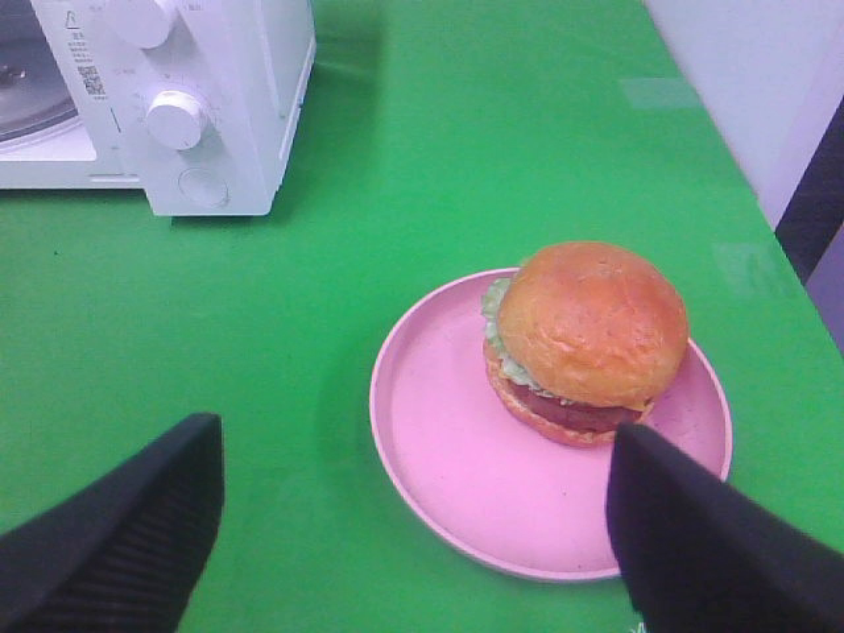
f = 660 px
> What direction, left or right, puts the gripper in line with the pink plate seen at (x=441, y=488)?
Right
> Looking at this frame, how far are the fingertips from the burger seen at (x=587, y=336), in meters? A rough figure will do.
0.23 m
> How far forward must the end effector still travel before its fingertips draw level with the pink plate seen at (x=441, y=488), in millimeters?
209 mm
